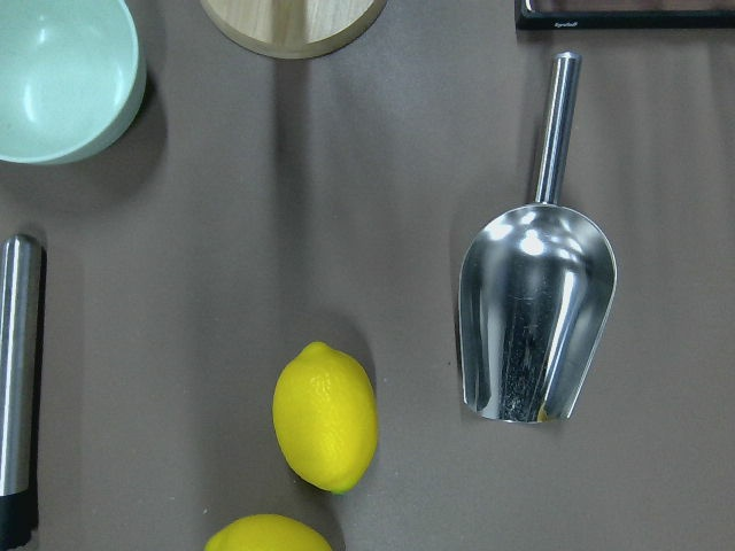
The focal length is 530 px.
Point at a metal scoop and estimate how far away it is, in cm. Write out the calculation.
Location: (540, 274)
Edge pixels: (491, 221), (614, 265)
Span in pixels = sqrt((614 - 491)**2 + (265 - 221)**2) = 131 px
Real span ~ 8.0 cm
Distance = focal length * real span / span in pixels = 530 * 8.0 / 131 = 32.4 cm
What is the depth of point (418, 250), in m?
0.37
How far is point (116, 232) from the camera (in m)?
0.38
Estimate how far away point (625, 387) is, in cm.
36.4
